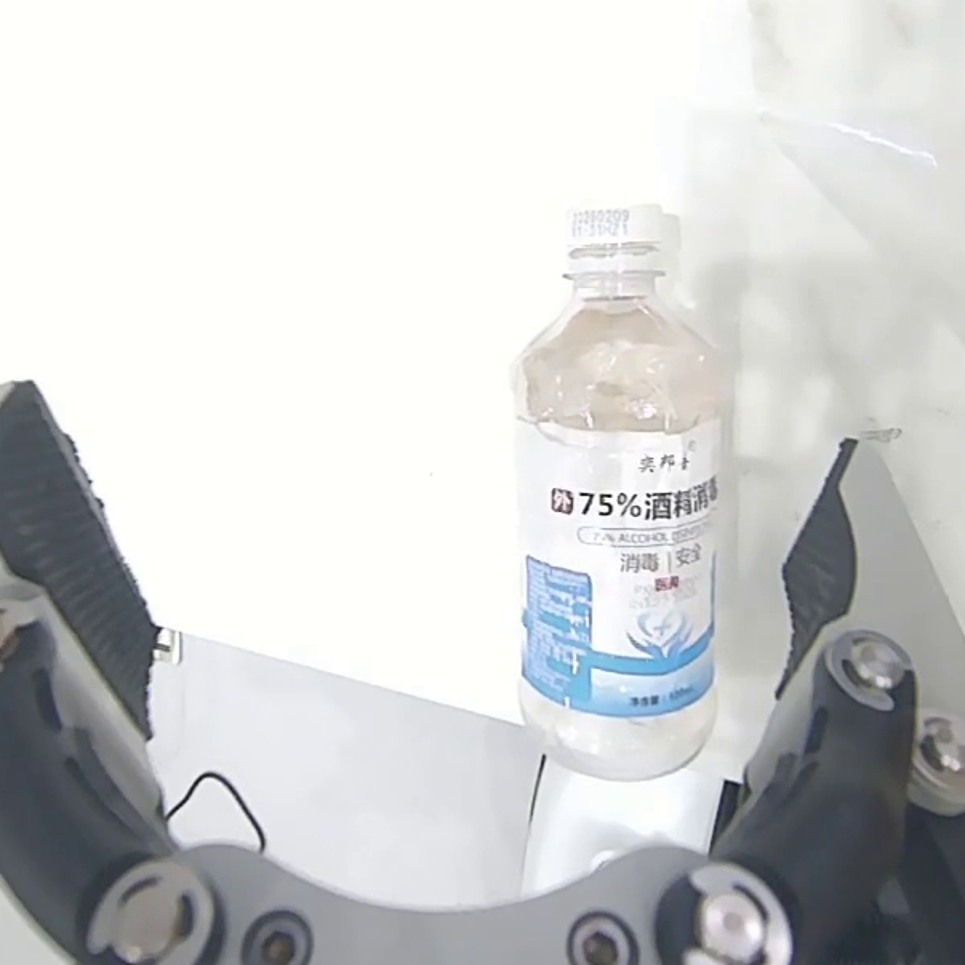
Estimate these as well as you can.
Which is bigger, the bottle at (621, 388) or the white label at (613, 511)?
The bottle
